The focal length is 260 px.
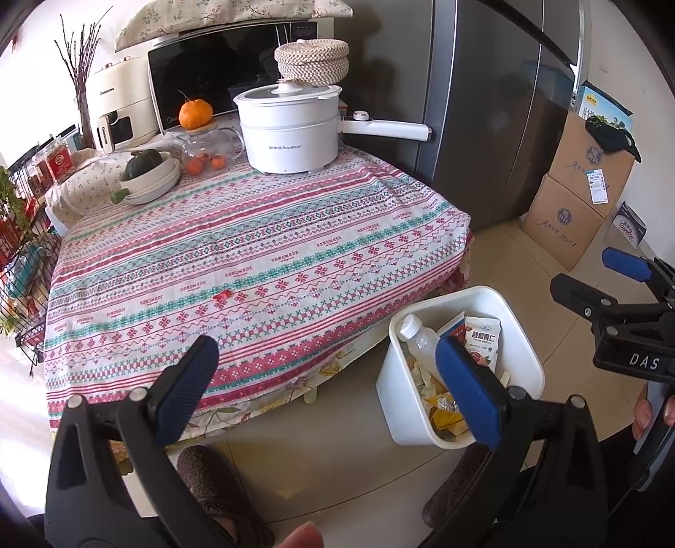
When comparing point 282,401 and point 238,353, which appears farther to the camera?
point 282,401

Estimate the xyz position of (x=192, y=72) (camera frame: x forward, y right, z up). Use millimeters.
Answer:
(443, -331, 478)

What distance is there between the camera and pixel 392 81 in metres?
0.564

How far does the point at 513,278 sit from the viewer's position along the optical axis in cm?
73.2

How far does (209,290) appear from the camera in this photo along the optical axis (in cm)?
33.1

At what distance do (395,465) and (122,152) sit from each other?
1.045m

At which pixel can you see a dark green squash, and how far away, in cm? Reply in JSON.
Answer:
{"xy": [143, 162], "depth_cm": 45.9}

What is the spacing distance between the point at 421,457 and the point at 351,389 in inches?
9.07

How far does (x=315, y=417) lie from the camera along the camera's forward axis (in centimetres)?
48.5

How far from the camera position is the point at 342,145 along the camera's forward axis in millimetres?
657

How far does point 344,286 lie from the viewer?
33.7cm

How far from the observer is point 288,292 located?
33.2cm

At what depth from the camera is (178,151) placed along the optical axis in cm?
53.2

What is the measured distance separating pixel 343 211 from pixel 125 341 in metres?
0.406

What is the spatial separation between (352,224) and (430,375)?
0.273 metres

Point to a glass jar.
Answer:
(209, 149)

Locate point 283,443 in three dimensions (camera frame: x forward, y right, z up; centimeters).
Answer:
(44.3, -9.0, -37.0)

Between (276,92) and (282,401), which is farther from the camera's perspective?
(276,92)

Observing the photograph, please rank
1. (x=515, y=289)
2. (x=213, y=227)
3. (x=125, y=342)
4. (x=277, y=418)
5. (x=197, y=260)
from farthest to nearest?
1. (x=515, y=289)
2. (x=277, y=418)
3. (x=213, y=227)
4. (x=197, y=260)
5. (x=125, y=342)
